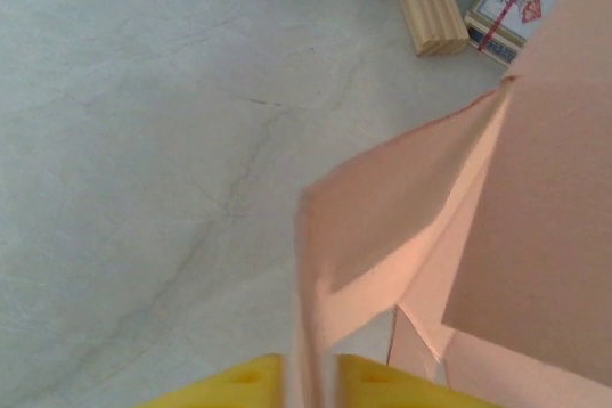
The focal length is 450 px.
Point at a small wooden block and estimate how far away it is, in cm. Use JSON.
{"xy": [435, 24], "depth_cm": 26.7}
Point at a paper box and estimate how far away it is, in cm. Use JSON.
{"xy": [514, 1], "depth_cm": 27.4}
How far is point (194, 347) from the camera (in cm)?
20.3
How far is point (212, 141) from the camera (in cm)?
23.9
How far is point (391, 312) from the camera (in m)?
0.22
